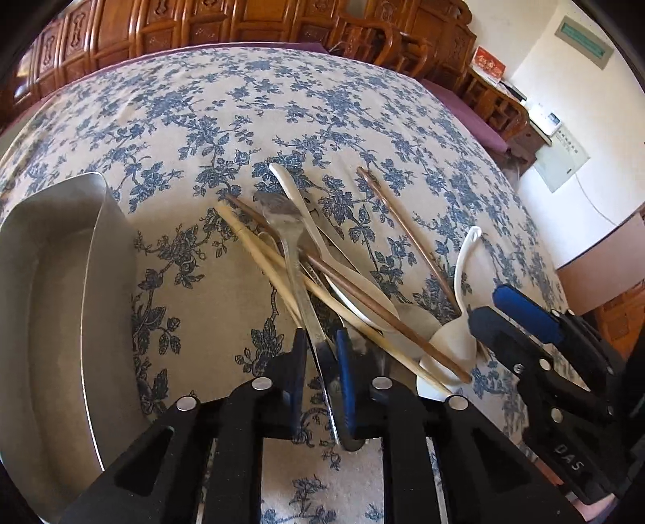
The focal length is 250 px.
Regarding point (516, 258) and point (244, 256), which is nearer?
point (244, 256)

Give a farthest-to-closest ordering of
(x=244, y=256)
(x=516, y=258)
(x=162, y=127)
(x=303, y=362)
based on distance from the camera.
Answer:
(x=516, y=258) > (x=162, y=127) > (x=244, y=256) > (x=303, y=362)

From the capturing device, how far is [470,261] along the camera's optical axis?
0.689 feet

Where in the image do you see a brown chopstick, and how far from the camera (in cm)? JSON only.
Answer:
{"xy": [350, 290], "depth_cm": 14.2}

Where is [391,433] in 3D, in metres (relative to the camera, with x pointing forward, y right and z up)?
(0.053, 0.018, -0.042)

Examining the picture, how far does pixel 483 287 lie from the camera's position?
0.659ft

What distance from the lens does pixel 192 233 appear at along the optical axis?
0.490 ft

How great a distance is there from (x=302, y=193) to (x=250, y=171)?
0.157 ft

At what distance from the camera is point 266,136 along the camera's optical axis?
0.21 metres

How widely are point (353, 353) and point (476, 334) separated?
7.0cm

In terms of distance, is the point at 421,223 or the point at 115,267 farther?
the point at 421,223

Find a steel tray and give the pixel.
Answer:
[53,282]

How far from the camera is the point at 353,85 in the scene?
330 millimetres

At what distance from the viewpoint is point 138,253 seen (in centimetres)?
13.3

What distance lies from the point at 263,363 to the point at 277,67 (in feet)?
1.42

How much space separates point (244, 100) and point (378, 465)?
1.205ft

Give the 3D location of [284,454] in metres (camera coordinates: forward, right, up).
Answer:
(0.109, -0.021, -0.098)

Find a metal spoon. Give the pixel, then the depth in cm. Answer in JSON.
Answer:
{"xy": [288, 241], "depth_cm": 15.1}

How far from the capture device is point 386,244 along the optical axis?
188 millimetres

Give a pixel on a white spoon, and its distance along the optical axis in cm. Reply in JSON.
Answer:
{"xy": [306, 210], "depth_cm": 16.9}

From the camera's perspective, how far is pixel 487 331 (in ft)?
0.34
